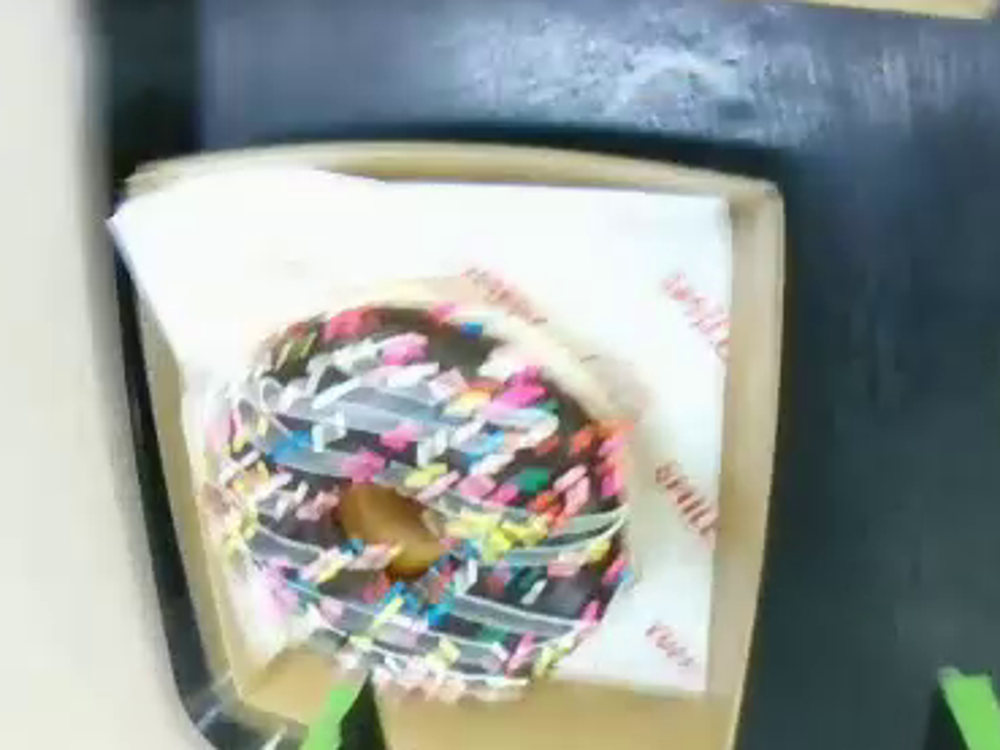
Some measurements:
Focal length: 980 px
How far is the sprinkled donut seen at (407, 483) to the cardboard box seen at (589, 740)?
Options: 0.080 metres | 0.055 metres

0.080 metres

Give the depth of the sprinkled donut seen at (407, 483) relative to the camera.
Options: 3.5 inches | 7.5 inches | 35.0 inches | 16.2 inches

7.5 inches

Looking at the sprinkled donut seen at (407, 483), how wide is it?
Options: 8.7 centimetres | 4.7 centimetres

8.7 centimetres

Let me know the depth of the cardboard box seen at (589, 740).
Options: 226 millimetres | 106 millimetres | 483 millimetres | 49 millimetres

226 millimetres

